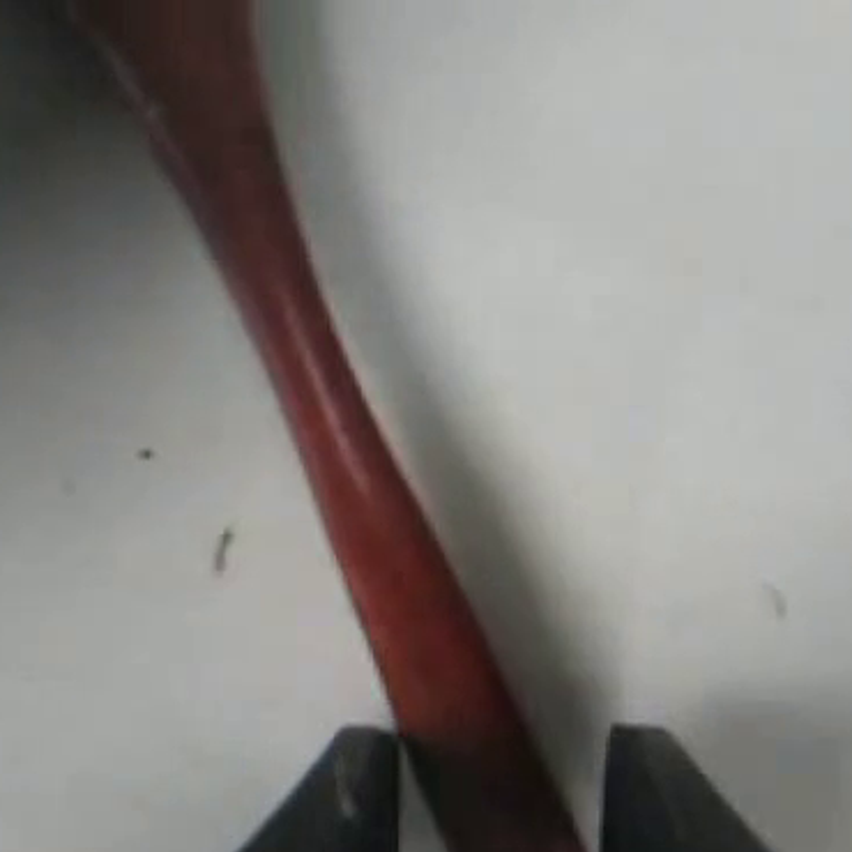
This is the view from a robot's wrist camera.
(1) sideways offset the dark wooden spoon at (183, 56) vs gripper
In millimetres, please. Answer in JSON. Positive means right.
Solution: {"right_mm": -29}
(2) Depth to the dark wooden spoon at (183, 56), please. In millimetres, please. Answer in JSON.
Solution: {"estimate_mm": 101}
